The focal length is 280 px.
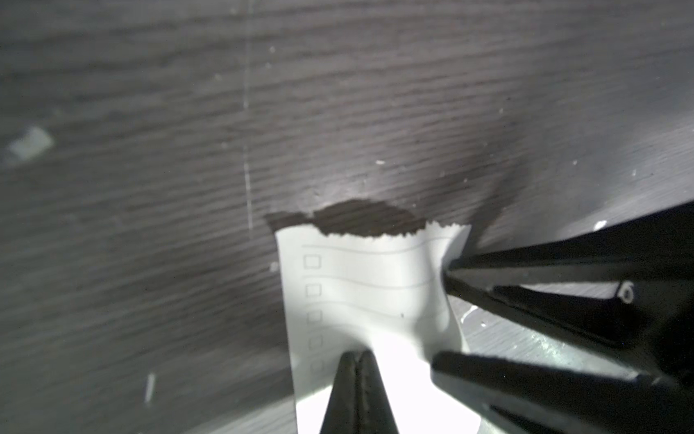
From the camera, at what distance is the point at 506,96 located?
0.253 ft

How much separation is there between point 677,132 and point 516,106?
112mm

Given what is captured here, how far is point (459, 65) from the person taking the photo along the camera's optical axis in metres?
0.068

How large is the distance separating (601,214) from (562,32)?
8.9 centimetres

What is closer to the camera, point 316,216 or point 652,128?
point 316,216

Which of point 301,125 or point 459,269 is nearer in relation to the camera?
point 301,125

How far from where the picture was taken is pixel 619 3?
8.0cm

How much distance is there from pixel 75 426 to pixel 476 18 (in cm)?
13.1

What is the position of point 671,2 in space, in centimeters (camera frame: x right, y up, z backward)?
(10.9, 6.7, -8.8)

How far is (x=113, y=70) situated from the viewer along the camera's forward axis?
0.045 m

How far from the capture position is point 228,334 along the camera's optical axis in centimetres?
7.3

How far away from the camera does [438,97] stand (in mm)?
69

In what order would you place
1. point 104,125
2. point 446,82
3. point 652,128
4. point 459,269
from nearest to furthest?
1. point 104,125
2. point 446,82
3. point 459,269
4. point 652,128

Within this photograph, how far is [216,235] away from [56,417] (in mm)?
53

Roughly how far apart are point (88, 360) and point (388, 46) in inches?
3.63

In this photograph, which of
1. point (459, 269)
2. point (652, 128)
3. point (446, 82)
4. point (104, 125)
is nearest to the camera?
point (104, 125)

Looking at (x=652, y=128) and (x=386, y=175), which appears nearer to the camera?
(x=386, y=175)

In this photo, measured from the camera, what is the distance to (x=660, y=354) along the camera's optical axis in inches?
3.16

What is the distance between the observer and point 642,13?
0.085m

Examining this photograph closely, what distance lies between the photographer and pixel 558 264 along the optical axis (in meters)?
0.073

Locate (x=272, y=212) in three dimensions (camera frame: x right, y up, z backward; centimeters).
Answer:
(-1.7, 0.1, -6.5)

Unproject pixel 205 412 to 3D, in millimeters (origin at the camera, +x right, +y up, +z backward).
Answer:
(-41, -53, -81)
